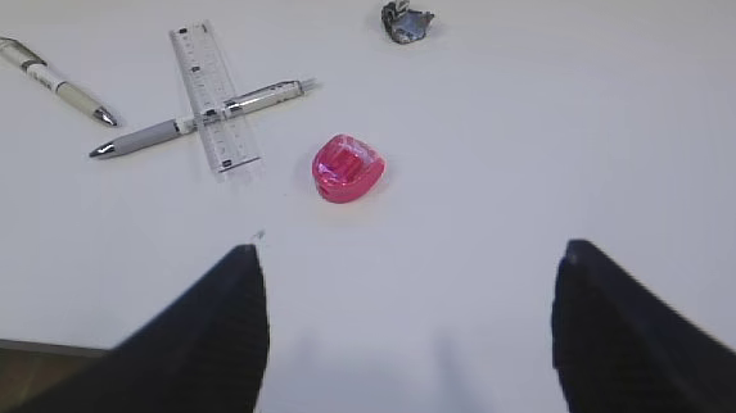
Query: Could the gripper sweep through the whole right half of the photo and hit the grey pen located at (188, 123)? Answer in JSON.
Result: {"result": "no"}
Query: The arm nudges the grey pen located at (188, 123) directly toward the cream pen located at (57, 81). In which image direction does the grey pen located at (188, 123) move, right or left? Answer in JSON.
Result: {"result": "left"}
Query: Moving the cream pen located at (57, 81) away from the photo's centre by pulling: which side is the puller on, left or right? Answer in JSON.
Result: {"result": "left"}
